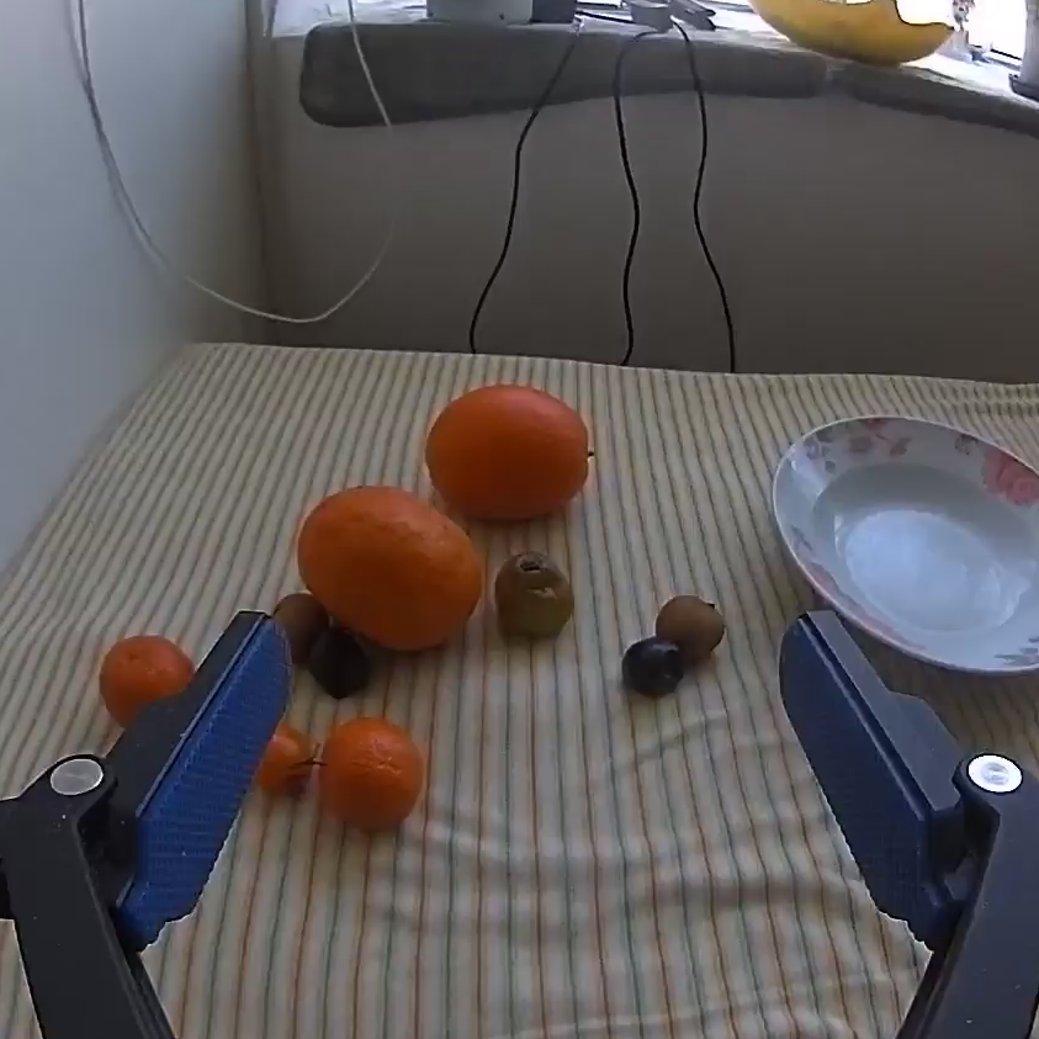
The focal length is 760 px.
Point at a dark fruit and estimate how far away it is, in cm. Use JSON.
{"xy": [533, 597], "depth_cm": 29.8}
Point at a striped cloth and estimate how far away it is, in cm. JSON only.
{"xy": [614, 964], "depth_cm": 18.8}
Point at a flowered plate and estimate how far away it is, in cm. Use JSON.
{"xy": [922, 530], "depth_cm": 35.3}
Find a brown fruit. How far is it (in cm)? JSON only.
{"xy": [689, 624], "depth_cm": 28.9}
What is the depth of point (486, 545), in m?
0.352
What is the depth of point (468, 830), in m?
0.228
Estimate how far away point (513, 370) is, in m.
0.472
